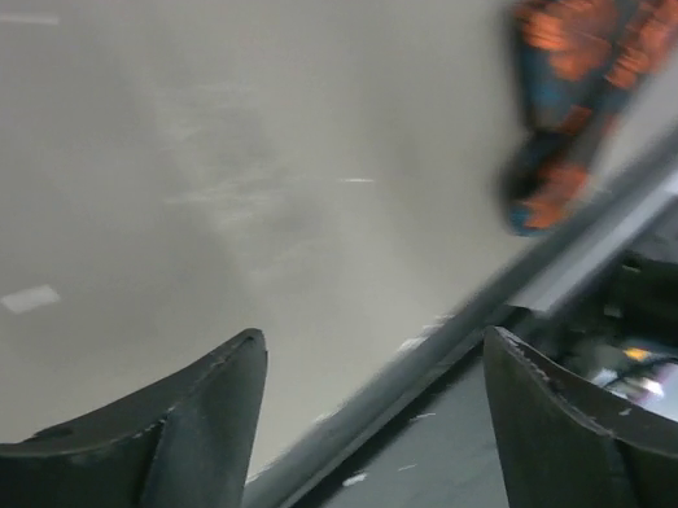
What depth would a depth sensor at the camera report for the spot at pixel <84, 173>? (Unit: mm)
179
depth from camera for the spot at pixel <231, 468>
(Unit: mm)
113
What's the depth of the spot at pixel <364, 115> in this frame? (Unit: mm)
231
